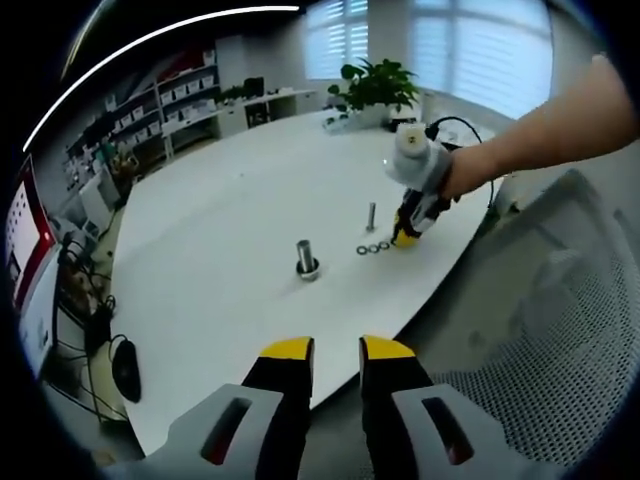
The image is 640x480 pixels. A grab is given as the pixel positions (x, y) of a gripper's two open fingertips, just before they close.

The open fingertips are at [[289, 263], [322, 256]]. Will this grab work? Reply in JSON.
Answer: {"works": true}

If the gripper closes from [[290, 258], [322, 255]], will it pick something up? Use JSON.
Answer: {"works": true}

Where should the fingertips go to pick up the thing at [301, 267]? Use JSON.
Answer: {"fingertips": [[292, 260], [319, 258]]}

